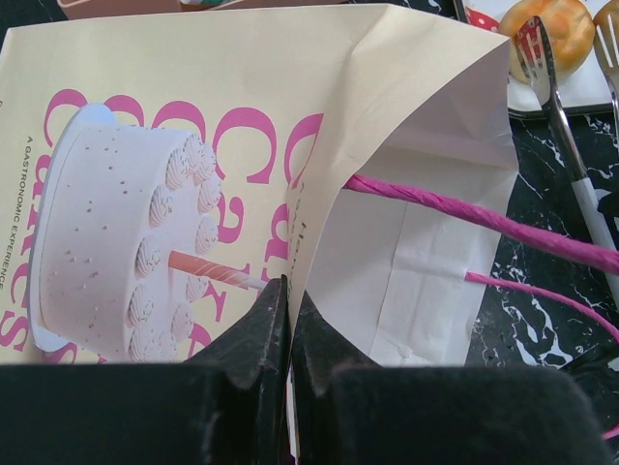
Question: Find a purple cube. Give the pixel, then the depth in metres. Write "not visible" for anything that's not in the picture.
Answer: not visible

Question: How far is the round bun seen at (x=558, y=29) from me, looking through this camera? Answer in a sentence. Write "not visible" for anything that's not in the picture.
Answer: The round bun seen at (x=558, y=29) has a depth from the camera of 0.375 m.

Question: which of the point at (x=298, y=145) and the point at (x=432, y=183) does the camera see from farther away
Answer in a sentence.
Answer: Depth comparison of the point at (x=298, y=145) and the point at (x=432, y=183): the farther is the point at (x=432, y=183).

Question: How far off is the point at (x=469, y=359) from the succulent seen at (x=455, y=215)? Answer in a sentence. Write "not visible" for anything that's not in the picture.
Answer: not visible

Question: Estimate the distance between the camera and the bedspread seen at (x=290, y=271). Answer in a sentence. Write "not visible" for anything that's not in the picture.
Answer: not visible

